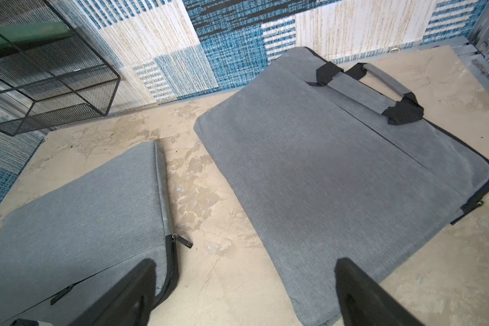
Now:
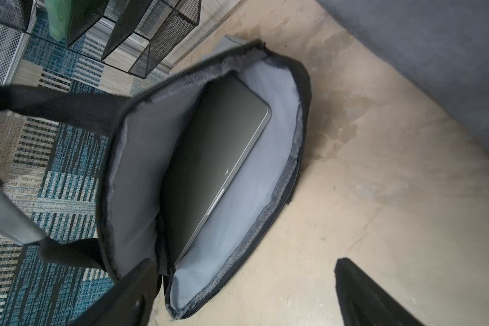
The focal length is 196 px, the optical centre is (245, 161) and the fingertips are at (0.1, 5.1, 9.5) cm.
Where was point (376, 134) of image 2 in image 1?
[219, 215]
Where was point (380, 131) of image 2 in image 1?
[221, 213]
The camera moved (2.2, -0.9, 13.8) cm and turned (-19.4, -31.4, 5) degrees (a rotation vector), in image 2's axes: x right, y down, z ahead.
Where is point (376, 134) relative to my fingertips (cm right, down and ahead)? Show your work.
Same point in image 1: (219, 215)
Lens distortion: small
With the camera's turn undone = (219, 215) rotated by (19.4, 31.4, -5) degrees = (334, 144)
Parallax in x = 334 - 376 = -42 px
Pixels from centre = 334 - 245 = 89 px
Depth = (focal length × move right - pixels from centre × move ahead) / parallax = (196 × 2.2 - 89 × 13.8) / (-42) = (431.2 - 1228.2) / (-42) = -797 / (-42) = 19.0 cm
Right of the camera ≈ 12.7 cm
Down from the camera ≈ -2.4 cm
Offset = (right, down, depth) - fingertips = (12.7, -2.4, 19.0) - (0.1, 5.1, 9.5) = (12.6, -7.5, 9.5) cm
Between the fingers? no
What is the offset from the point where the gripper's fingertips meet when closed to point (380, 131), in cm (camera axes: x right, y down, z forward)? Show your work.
Same point in image 1: (221, 213)
Lens distortion: small
With the camera's turn undone = (221, 213) rotated by (19.4, 31.4, -5) degrees = (336, 142)
Parallax in x = 336 - 380 = -44 px
Pixels from centre = 336 - 245 = 91 px
Depth = (focal length × move right - pixels from centre × move ahead) / parallax = (196 × 2.2 - 91 × 13.8) / (-44) = (431.2 - 1255.8) / (-44) = -824.6 / (-44) = 18.7 cm
Right of the camera ≈ 12.9 cm
Down from the camera ≈ -2.7 cm
Offset = (right, down, depth) - fingertips = (12.9, -2.7, 18.7) - (0.1, 5.1, 9.5) = (12.8, -7.8, 9.2) cm
Between the fingers? no
